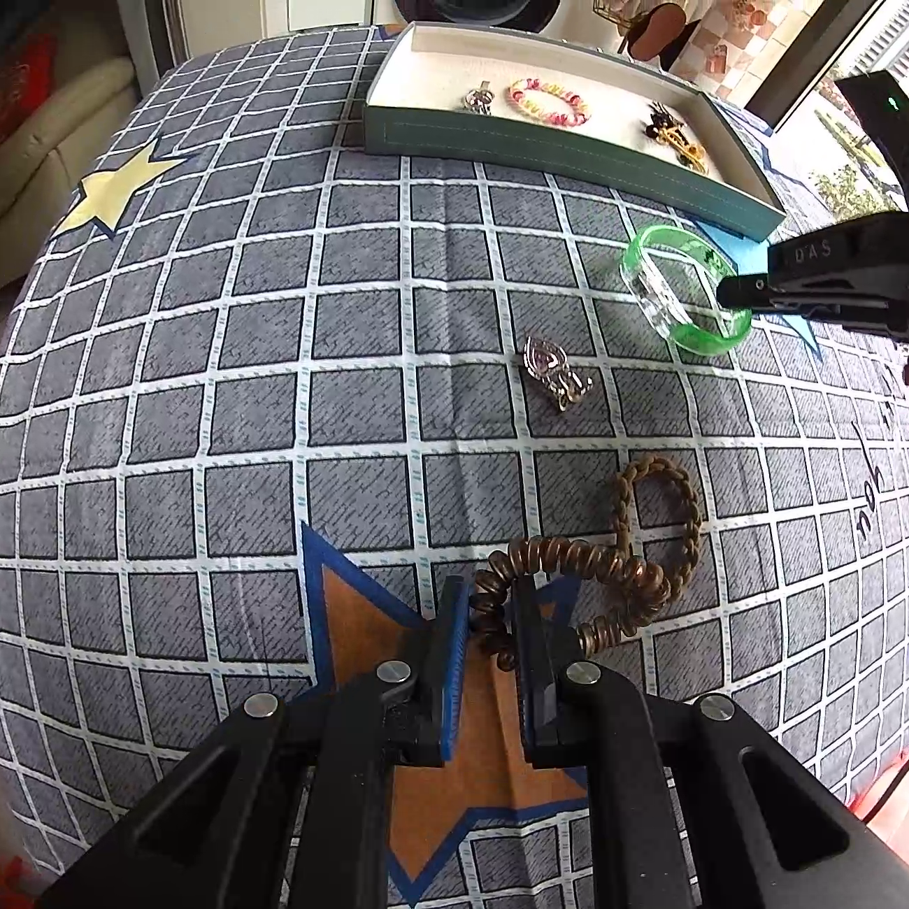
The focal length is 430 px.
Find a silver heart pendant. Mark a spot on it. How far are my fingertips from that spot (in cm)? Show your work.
Where the fingertips would meet: pixel (489, 590), depth ≈ 13.1 cm
Silver heart pendant: pixel (553, 371), depth ≈ 17.2 cm
Forward = object depth − fingertip depth = 17.2 − 13.1 = 4.1 cm
Right of the fingertips ≈ 2.6 cm
Down from the fingertips ≈ -7.8 cm
Distance = √(forward² + right² + down²) = √(4.1² + 2.6² + (-7.8)²) = 9.2 cm
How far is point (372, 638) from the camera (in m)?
0.140
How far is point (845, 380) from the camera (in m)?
0.228
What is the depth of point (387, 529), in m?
0.150
